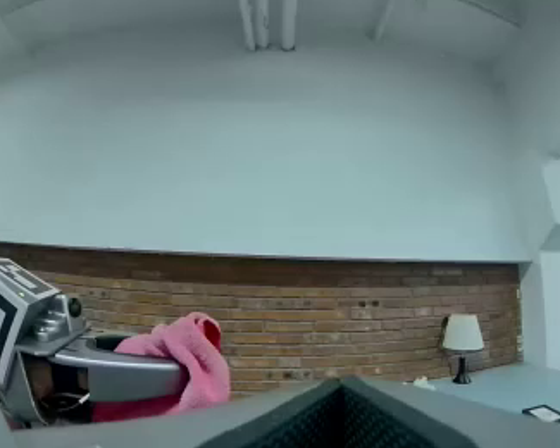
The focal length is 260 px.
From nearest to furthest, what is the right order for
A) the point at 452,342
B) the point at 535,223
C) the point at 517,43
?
the point at 452,342 < the point at 535,223 < the point at 517,43

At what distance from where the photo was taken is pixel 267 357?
1169 mm

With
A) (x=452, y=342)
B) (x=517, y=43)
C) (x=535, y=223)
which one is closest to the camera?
(x=452, y=342)

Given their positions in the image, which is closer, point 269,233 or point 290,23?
point 269,233

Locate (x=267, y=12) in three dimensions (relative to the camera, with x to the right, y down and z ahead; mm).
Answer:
(-128, -1224, 1315)

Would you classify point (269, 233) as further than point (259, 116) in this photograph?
No

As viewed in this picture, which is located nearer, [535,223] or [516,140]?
[535,223]

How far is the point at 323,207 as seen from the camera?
4.036 ft

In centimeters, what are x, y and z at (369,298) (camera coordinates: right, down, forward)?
(44.9, 38.7, 123.2)

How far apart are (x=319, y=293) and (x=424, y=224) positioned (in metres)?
0.655

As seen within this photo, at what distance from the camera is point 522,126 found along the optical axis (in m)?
1.253

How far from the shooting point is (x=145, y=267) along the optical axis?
131.4 centimetres

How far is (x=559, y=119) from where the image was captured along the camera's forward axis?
946 mm

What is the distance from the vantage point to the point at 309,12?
4.946ft

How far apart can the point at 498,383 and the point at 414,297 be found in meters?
0.633

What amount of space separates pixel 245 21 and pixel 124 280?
1555 millimetres

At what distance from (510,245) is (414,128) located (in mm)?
937

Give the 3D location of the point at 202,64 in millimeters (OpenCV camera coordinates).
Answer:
(-513, -977, 1507)

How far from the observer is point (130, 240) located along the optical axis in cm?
121.7

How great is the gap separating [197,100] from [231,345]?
130.8 cm

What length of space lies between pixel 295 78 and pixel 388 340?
5.168 ft

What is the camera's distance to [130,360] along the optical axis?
17.0 cm

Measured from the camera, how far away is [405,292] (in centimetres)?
123.4
